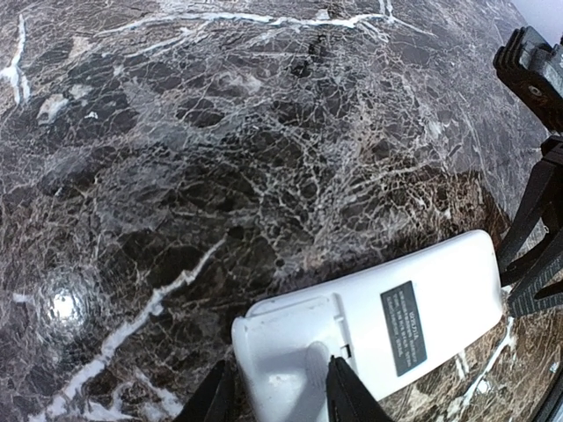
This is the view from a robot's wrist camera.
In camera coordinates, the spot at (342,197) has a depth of 5.2 inches.
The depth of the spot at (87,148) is 4.2 inches.
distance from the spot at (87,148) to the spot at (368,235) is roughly 5.0 inches
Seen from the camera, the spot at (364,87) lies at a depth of 5.9 inches.
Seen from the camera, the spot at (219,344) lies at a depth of 4.1 inches.
